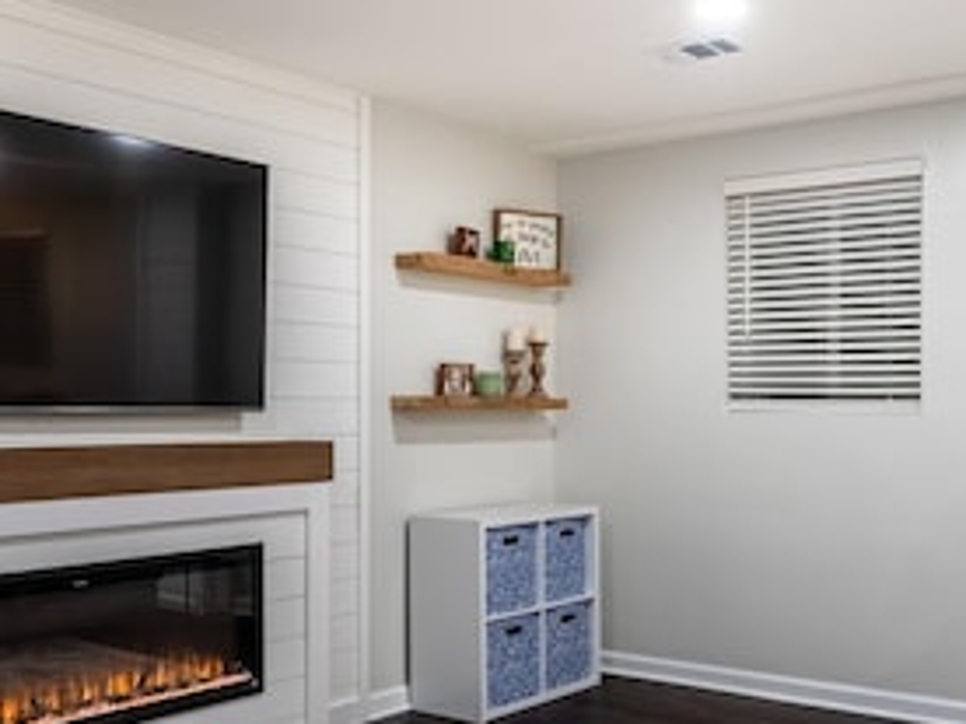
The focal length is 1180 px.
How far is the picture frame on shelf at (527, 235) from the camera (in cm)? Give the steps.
Edge pixels: (491, 239), (562, 239)
True span ~ 33.0 cm
Span in pixels = 562 - 491 = 71 px
Depth = focal length * true span / span in pixels = 1180 * 33.0 / 71 = 548.5 cm
